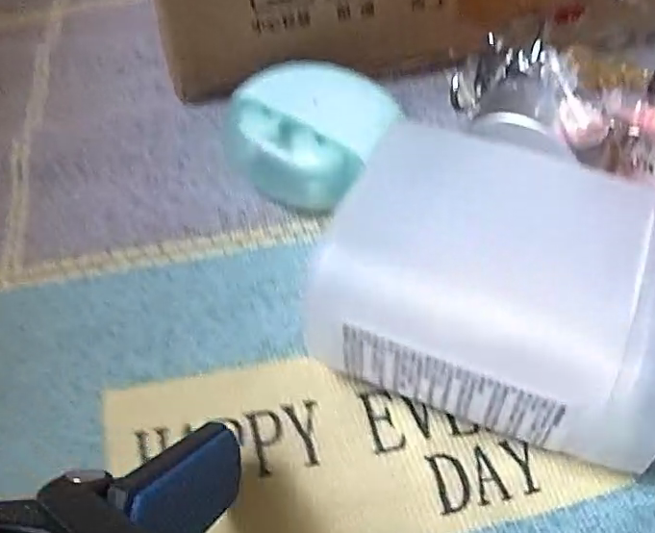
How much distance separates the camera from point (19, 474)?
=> The distance from the camera to point (19, 474) is 16.0 cm.
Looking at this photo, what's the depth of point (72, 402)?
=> Seen from the camera, point (72, 402) lies at a depth of 17.3 cm.
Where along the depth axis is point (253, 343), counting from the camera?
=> The camera is separated from point (253, 343) by 18.3 cm.
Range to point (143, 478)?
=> From the viewpoint of this photo, point (143, 478) is 10.8 cm away.
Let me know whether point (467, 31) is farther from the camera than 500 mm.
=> No.
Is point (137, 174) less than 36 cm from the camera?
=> Yes.
